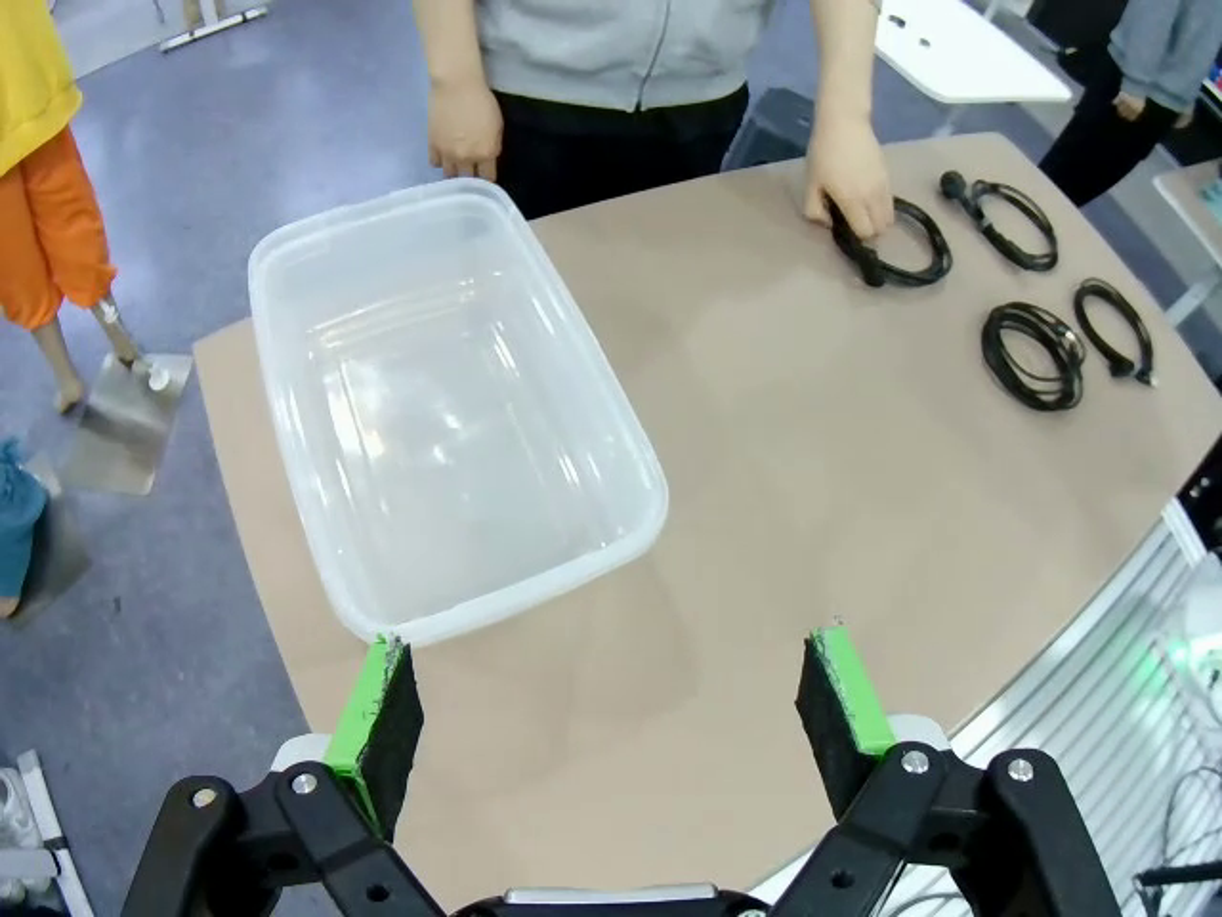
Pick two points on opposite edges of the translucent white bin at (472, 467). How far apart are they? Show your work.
Real size ≈ 21.3 cm
Edges: (283, 459), (601, 353)
Size in the image = √((601 - 283)² + (459 - 353)²) = 335 px
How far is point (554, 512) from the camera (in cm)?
51.3
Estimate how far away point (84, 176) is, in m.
1.013
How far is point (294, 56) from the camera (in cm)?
211.0
